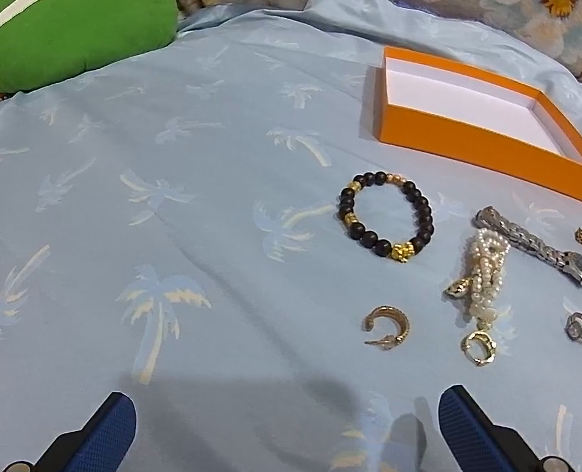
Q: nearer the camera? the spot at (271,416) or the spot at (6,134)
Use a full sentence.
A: Of the two, the spot at (271,416) and the spot at (6,134), the one nearest the camera is the spot at (271,416).
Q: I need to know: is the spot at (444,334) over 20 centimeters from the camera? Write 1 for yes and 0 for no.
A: 0
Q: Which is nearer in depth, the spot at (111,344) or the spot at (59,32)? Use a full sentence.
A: Measured from the camera, the closer of the spot at (111,344) and the spot at (59,32) is the spot at (111,344).
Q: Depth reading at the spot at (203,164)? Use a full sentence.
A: In this image, the depth of the spot at (203,164) is roughly 23 centimeters.
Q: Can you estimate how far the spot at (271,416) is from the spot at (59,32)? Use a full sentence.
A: The actual distance between the spot at (59,32) and the spot at (271,416) is close to 52 centimeters.
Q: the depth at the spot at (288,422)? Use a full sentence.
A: The z-distance from the camera to the spot at (288,422) is 11 centimeters.
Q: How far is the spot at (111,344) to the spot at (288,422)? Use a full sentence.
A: The Euclidean distance from the spot at (111,344) to the spot at (288,422) measures 8 centimeters.
